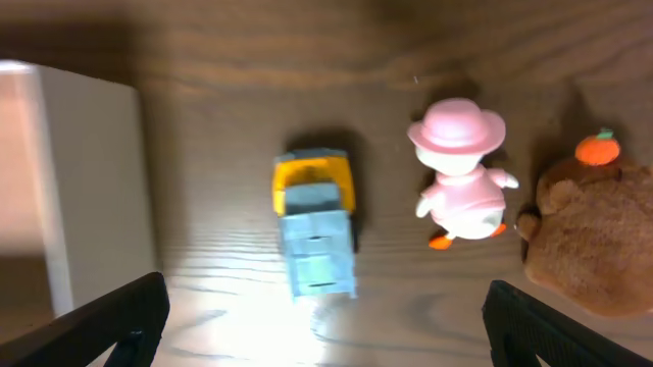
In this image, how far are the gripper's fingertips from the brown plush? 0.224 m.
